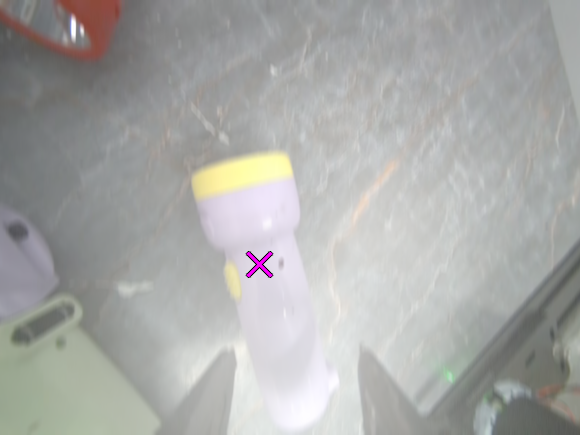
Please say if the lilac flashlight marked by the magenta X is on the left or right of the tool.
left
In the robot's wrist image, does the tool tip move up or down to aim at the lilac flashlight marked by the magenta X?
up
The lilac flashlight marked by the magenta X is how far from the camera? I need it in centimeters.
11 cm
